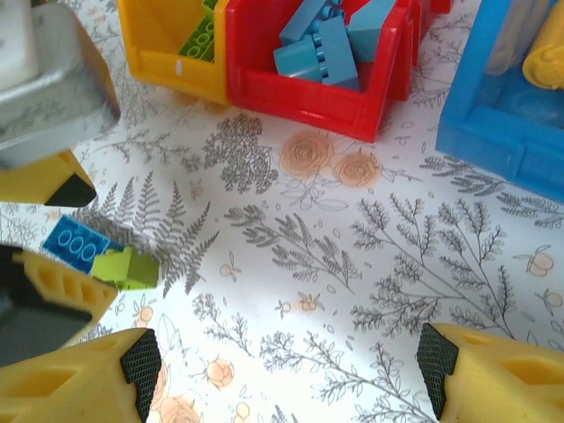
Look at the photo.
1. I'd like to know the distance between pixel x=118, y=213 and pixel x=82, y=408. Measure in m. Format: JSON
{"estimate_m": 0.259}
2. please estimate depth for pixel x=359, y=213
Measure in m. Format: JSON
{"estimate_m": 0.228}
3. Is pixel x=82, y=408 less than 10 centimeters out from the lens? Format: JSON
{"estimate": true}
